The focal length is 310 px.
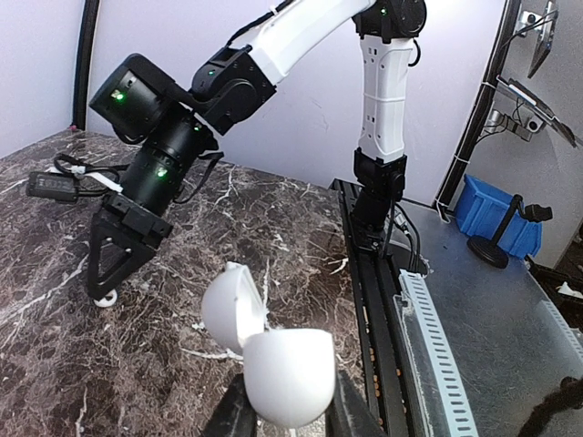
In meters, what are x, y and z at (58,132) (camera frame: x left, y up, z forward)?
(0.606, 0.235, 0.668)

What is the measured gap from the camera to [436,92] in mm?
632

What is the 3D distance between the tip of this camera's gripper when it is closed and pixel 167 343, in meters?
0.211

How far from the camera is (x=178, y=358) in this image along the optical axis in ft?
0.824

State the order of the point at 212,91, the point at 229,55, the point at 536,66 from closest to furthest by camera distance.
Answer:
1. the point at 212,91
2. the point at 229,55
3. the point at 536,66

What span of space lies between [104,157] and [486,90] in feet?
2.872

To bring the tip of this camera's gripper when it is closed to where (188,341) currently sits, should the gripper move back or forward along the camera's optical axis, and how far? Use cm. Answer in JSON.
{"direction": "forward", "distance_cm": 17.8}

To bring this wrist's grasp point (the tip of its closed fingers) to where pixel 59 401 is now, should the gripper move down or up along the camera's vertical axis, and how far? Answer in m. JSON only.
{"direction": "down", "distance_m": 0.090}

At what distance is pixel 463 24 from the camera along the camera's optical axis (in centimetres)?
54.2

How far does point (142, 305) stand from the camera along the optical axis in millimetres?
291

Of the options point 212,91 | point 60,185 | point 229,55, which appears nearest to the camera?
point 60,185

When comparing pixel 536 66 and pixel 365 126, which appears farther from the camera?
pixel 536 66

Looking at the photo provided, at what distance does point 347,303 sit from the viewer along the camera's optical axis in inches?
14.73

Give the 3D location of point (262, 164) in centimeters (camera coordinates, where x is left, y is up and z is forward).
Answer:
(5.2, 13.7, 76.4)

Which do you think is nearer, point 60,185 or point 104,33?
point 60,185

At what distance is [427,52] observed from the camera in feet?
1.940

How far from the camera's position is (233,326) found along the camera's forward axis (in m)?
0.080

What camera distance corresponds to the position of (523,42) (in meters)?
0.573

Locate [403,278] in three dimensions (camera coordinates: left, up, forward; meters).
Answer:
(-0.182, -0.089, 0.448)

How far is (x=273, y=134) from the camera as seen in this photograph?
72.7 cm

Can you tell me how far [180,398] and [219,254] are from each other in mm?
207

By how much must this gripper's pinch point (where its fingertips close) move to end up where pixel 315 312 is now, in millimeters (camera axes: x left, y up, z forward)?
(-34, -53, 255)

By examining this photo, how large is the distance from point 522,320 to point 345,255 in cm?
34.6

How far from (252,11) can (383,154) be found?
0.452 m

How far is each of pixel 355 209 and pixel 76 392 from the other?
49.9 cm

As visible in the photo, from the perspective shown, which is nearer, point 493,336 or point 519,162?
point 493,336

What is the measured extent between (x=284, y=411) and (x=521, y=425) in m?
0.373
